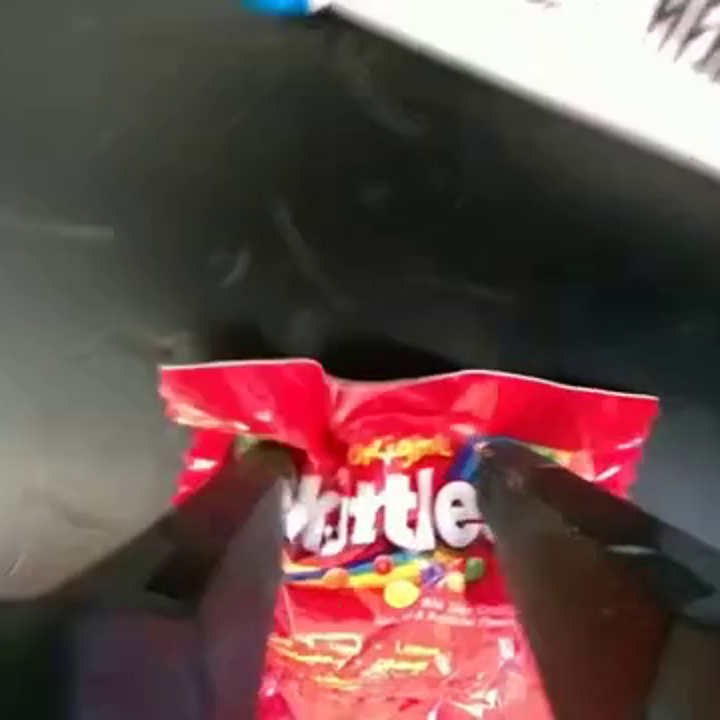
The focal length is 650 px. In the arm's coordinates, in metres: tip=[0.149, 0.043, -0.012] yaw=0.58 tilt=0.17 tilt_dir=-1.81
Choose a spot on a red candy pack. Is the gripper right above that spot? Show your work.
Red candy pack: at (399, 571)
Where the gripper would land: (398, 467)
Error right in the picture ~ 0.001 m
Error up in the picture ~ -0.008 m
Picture right, in the arm's axes = (cos(yaw), sin(yaw)) = (cos(0.58), sin(0.58)) = (0.836, 0.548)
Picture up, in the arm's axes = (-sin(yaw), cos(yaw)) = (-0.548, 0.836)
Move = error right * picture right + error up * picture up = 0.001 * (0.836, 0.548) + (-0.008) * (-0.548, 0.836) = (0.005, -0.006) m
Target = tip + move = (0.149, 0.043) + (0.005, -0.006) = (0.154, 0.037) m
Distance to move = sqrt(0.005**2 + (-0.006)**2) = 0.008 m
Lined up (within 0.02 m)? 0.008 < 0.02, so yes
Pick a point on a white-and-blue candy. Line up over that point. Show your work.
White-and-blue candy: at (659, 83)
Where the gripper would land: (398, 467)
Error right in the picture ~ 0.026 m
Error up in the picture ~ 0.062 m
Picture right, in the arm's axes = (cos(yaw), sin(yaw)) = (cos(0.58), sin(0.58)) = (0.836, 0.548)
Picture up, in the arm's axes = (-sin(yaw), cos(yaw)) = (-0.548, 0.836)
Move = error right * picture right + error up * picture up = 0.026 * (0.836, 0.548) + 0.062 * (-0.548, 0.836) = (-0.012, 0.066) m
Target = tip + move = (0.149, 0.043) + (-0.012, 0.066) = (0.137, 0.109) m
Distance to move = sqrt((-0.012)**2 + 0.066**2) = 0.067 m
Lined up to begin with (within 0.02 m)? 0.067 >= 0.02, so no
